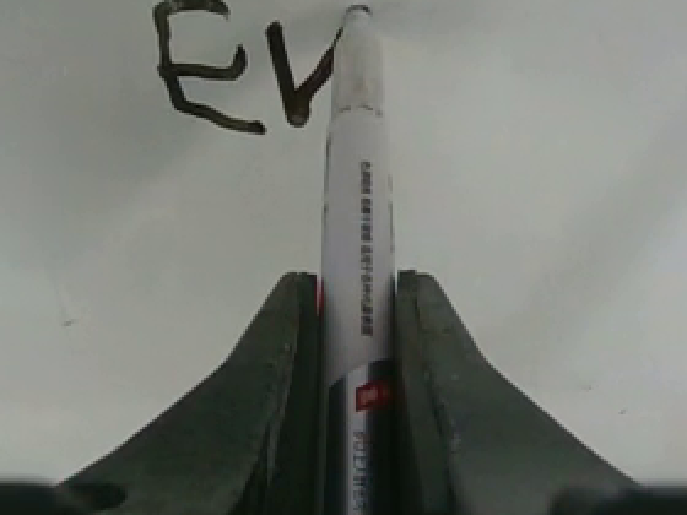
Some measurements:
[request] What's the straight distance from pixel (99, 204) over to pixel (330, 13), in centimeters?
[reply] 6.8 cm
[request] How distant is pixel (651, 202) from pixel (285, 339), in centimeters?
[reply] 13.3 cm
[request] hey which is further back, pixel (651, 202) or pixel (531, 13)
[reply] pixel (651, 202)
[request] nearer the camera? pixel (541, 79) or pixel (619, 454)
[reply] pixel (541, 79)
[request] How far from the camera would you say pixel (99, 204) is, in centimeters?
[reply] 21.9 cm
